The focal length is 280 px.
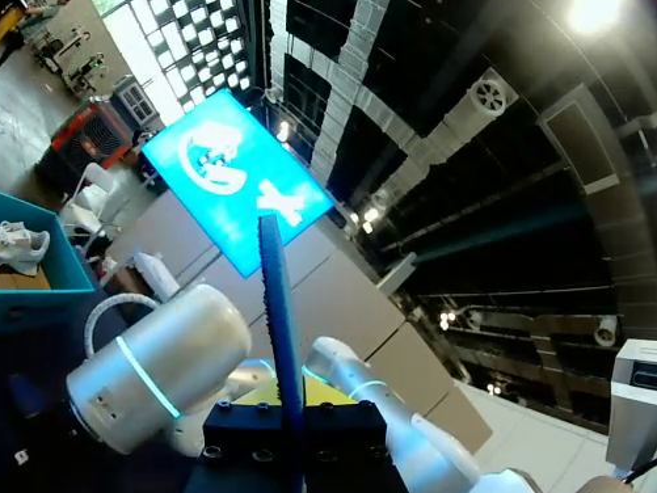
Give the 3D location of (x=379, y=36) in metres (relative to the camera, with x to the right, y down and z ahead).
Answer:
(0.952, -3.515, 3.595)

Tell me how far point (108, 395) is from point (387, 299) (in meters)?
2.102

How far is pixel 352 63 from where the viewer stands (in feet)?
13.927

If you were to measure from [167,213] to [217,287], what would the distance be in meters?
0.897

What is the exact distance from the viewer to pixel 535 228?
11.616 ft

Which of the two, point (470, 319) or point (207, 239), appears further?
point (470, 319)

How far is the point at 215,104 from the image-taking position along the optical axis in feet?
4.583

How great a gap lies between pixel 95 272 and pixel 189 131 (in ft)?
4.144

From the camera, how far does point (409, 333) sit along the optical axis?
80.66 inches

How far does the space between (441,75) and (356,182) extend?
4.004 metres

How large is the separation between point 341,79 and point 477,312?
6.176 meters

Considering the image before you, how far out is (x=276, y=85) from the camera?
6.205m

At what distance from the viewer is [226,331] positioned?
0.231 meters

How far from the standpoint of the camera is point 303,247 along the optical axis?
2.263 meters

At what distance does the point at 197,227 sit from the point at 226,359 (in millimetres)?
2313

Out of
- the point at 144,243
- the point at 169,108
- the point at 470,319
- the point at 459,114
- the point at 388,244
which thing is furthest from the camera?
the point at 388,244

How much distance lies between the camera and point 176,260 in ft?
7.087

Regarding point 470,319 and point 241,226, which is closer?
point 241,226

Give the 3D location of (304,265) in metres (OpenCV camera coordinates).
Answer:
(-0.188, 0.152, 2.207)

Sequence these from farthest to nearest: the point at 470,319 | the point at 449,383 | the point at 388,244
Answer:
the point at 388,244, the point at 470,319, the point at 449,383

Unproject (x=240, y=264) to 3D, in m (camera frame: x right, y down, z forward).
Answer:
(-0.453, 0.089, 1.383)

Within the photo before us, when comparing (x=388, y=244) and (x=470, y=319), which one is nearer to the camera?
(x=470, y=319)

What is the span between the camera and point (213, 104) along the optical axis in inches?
54.82
